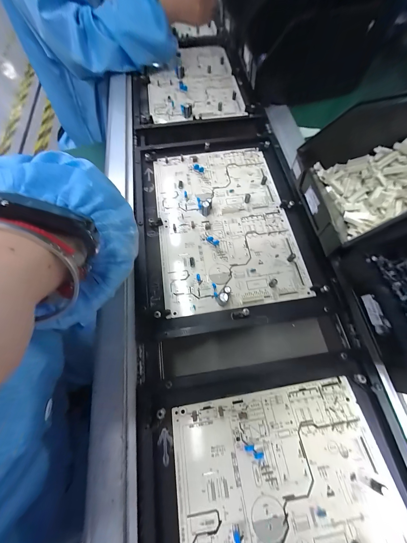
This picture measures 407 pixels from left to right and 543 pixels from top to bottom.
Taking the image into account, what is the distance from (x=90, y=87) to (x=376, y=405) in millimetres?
858

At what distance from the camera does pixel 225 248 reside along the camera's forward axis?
11.49 inches

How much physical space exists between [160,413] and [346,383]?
0.675 feet

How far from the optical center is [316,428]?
206mm

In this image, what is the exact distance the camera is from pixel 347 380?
0.739 ft

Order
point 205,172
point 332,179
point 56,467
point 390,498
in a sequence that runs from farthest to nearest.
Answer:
point 205,172 > point 332,179 > point 56,467 > point 390,498

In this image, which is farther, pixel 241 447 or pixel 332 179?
pixel 332 179

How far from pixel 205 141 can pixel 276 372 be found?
0.389 meters

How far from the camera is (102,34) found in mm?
407

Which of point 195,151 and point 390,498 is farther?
point 195,151

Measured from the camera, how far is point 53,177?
13.4 centimetres

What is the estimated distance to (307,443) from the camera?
0.655ft

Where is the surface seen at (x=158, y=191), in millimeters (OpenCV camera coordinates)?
(-75, -134, 336)

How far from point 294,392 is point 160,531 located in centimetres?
17.7

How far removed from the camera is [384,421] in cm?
20.8

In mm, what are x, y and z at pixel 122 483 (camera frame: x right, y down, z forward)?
(-75, 196, 185)

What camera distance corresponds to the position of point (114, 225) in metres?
0.139

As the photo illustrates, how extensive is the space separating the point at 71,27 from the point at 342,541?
33.03 inches

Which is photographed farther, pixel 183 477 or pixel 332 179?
pixel 332 179

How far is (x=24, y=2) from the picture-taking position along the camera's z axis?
1.294ft

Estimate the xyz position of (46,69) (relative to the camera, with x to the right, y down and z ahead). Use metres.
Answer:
(-0.418, -0.536, 0.532)

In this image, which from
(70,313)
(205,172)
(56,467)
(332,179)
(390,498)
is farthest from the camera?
(205,172)

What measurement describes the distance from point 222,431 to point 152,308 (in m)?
0.154
